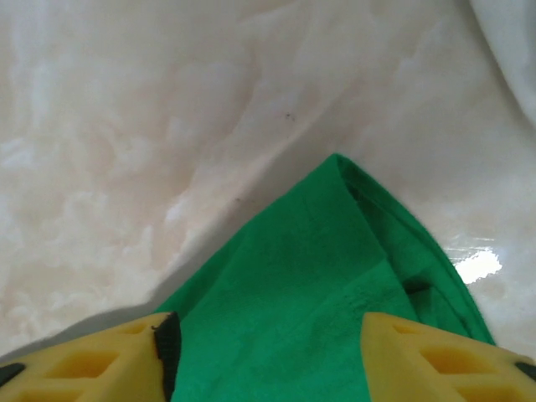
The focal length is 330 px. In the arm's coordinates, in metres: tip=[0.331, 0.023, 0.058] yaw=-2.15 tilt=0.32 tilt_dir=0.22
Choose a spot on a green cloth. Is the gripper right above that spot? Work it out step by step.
Green cloth: at (272, 310)
Going straight down, the gripper lands at: (293, 268)
Offset right in the image ≈ -0.008 m
Offset up in the image ≈ -0.020 m
Image right, in the arm's axes = (cos(yaw), sin(yaw)) = (cos(-2.15), sin(-2.15)) = (-0.547, -0.837)
Image up, in the arm's axes = (-sin(yaw), cos(yaw)) = (0.837, -0.547)
Move = offset right * image right + offset up * image up = -0.008 * (-0.547, -0.837) + (-0.020) * (0.837, -0.547) = (-0.012, 0.018) m
Target = tip + move = (0.331, 0.023) + (-0.012, 0.018) = (0.319, 0.041) m
Distance to move = sqrt((-0.012)^2 + 0.018^2) = 0.022 m
Lined up (within 0.02 m)? 0.022 >= 0.02, so no
